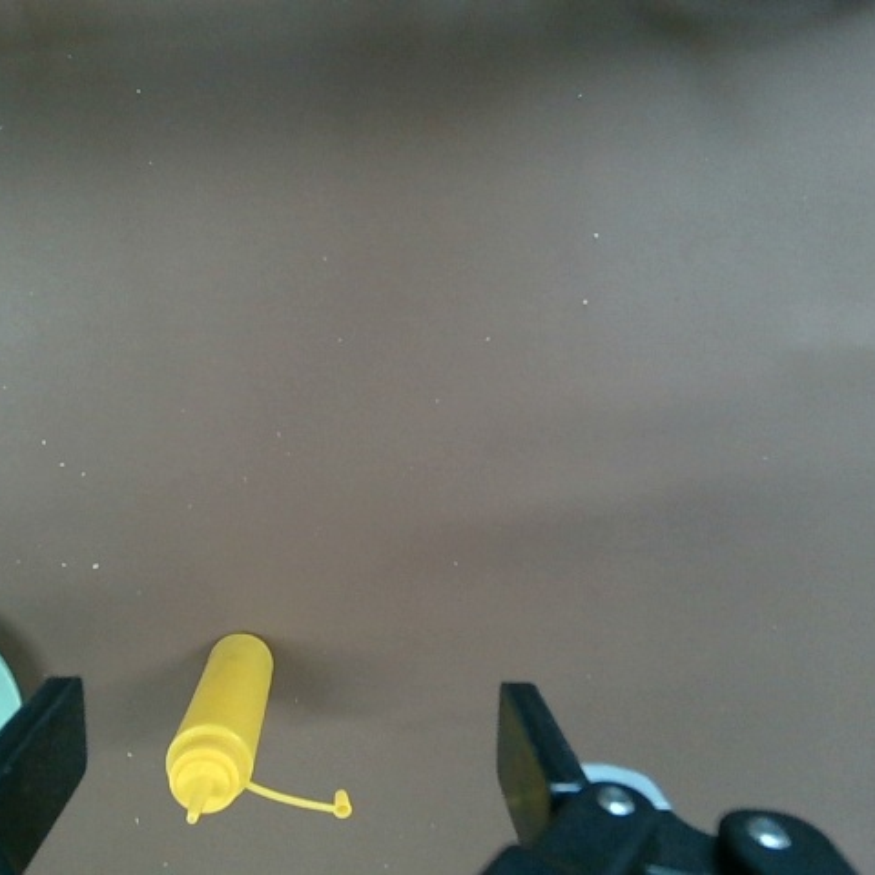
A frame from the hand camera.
**Along the direction of approach, how far does the yellow mustard bottle at (217,739) lie ahead of the tips? Report lengths in m. Tell me briefly.**
0.207m along the approach axis.

**What left-right and up-down translation of the end effector aligns it with the yellow mustard bottle at (217,739), leaving depth alone? Report lengths in m. Answer in a sentence.**
Go 0.057m left and 0.128m down.

